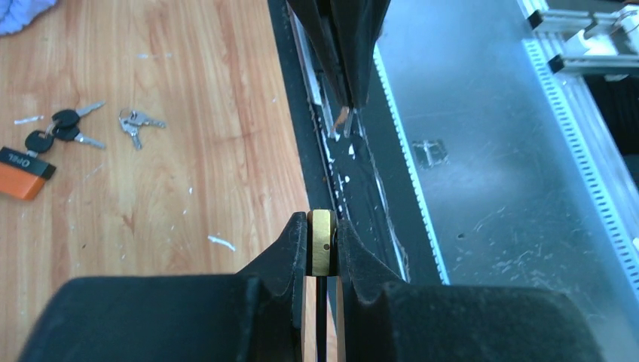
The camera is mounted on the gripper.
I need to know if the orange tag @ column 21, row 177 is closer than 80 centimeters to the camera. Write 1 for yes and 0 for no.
1
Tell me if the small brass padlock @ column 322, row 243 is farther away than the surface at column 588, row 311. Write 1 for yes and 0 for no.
0
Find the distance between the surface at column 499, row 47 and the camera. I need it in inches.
~24.4 inches
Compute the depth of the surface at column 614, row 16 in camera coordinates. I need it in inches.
~28.6 inches
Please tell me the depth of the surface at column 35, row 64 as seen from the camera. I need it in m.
~0.374 meters
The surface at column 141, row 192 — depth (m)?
~0.363 meters
